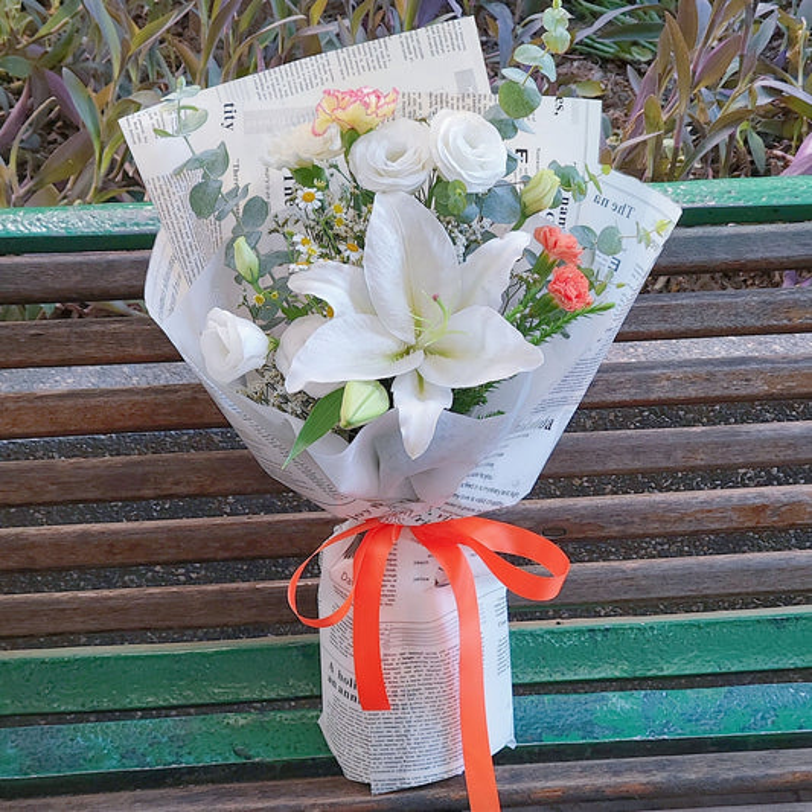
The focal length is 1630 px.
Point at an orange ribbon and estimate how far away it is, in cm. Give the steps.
Position in the image: (468, 614)
Edges: (434, 523), (471, 809)
Apparent size = sqrt((471 - 434)^2 + (809 - 523)^2) = 288 px
Real size: about 22.6 cm
Distance from the camera = focal length * real size / apparent size = 1630 * 22.6 / 288 = 127.9 cm
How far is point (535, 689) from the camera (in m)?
1.497
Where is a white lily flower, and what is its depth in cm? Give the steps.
Position in the image: (413, 317)
Edges: (291, 360), (501, 293)
Apparent size = sqrt((501 - 291)^2 + (360 - 293)^2) = 220 px
Real size: about 15.3 cm
Distance from the camera = focal length * real size / apparent size = 1630 * 15.3 / 220 = 113.4 cm
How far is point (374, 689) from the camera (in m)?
1.267
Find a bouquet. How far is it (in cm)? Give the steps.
Position in the image: (396, 349)
Edges: (366, 44), (476, 806)
Apparent size = sqrt((476 - 366)^2 + (806 - 44)^2) = 770 px
Real size: about 56.2 cm
Distance from the camera = focal length * real size / apparent size = 1630 * 56.2 / 770 = 119.0 cm
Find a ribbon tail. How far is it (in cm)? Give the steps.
Position in the image: (370, 616)
Edges: (366, 709), (375, 527)
Apparent size = sqrt((375 - 366)^2 + (709 - 527)^2) = 182 px
Real size: about 14.0 cm
Distance from the camera = focal length * real size / apparent size = 1630 * 14.0 / 182 = 125.4 cm
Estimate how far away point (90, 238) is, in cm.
146.8
